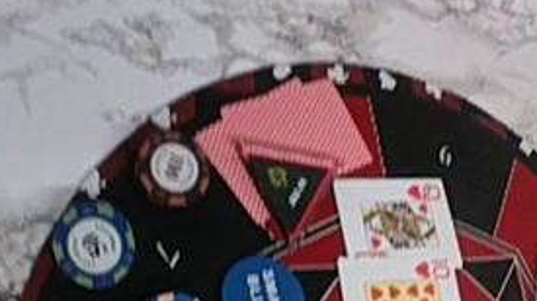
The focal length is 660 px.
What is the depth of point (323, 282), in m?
0.373
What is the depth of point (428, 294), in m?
0.405
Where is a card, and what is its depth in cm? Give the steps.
Position in the image: (391, 217)
Edge pixels: (398, 178), (398, 255)
Apparent span = 255 - 178 = 77 px
Real span ~ 5.2 cm
Distance = focal length * real span / apparent span = 660 * 5.2 / 77 = 44.6 cm
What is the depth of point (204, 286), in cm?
34.0
